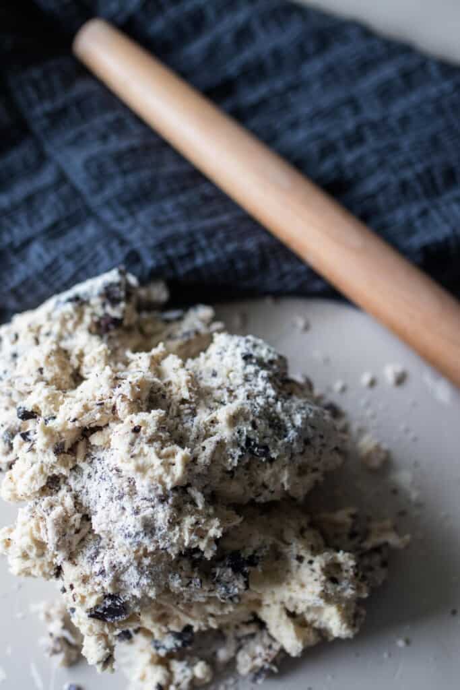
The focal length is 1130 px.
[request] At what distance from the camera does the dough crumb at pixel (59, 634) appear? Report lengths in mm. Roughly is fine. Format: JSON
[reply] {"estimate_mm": 490}
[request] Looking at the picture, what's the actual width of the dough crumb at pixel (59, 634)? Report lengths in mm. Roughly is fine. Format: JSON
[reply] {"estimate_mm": 17}
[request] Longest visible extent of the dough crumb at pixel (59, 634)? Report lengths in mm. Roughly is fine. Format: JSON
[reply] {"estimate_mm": 29}
